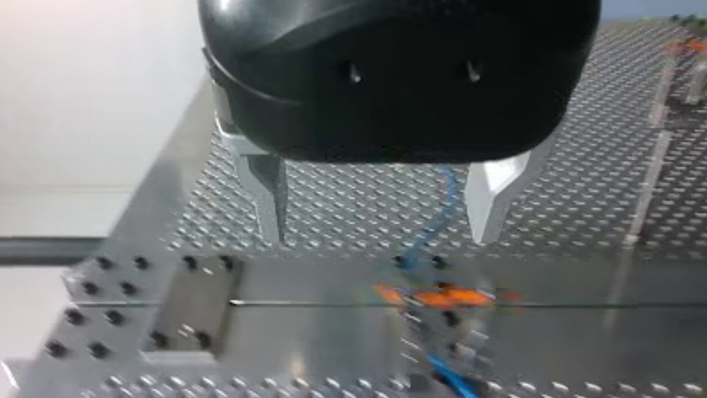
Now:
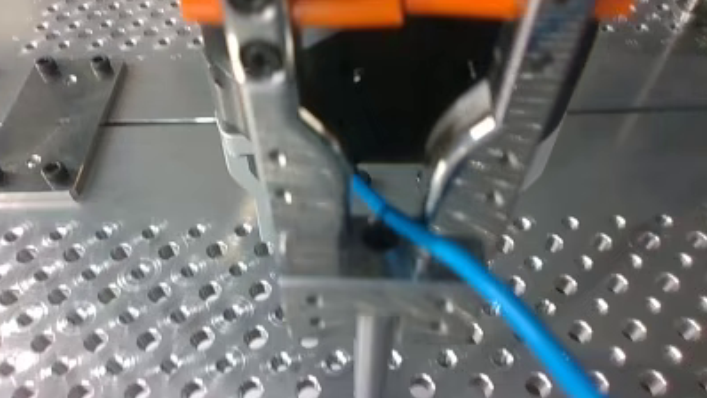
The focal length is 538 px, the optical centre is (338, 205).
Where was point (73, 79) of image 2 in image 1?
[207, 271]
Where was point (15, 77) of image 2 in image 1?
[163, 268]
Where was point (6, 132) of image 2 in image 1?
[166, 308]
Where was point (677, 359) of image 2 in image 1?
out of view
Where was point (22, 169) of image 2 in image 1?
[176, 335]
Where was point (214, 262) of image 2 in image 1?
out of view
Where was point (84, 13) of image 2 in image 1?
[208, 222]
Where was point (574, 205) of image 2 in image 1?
[559, 373]
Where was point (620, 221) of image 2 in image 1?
[594, 388]
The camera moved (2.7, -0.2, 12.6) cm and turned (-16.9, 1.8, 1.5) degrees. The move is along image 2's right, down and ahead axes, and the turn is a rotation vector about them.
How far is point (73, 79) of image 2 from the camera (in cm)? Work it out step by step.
Same point in image 1: (207, 271)
Lens distortion: small
Corrected for the turn = (207, 271) rotated by (16.9, -1.8, -1.5) degrees = (188, 115)
Parallax in x = 188 - 73 = 115 px
Pixels from centre = 188 - 338 = -150 px
Depth = (focal length * move right - pixels from centre * move ahead) / parallax = (538 * 2.7 - (-150) * 12.6) / 115 = (1452.6 - (-1890)) / 115 = 3342.6 / 115 = 29.1 cm
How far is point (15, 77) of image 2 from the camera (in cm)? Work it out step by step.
Same point in image 1: (163, 268)
Lens distortion: small
Corrected for the turn = (163, 268) rotated by (16.9, -1.8, -1.5) degrees = (142, 113)
Parallax in x = 142 - 15 = 127 px
Pixels from centre = 142 - 338 = -196 px
Depth = (focal length * move right - pixels from centre * move ahead) / parallax = (538 * 2.7 - (-196) * 12.6) / 127 = (1452.6 - (-2469.6)) / 127 = 3922.2 / 127 = 30.9 cm
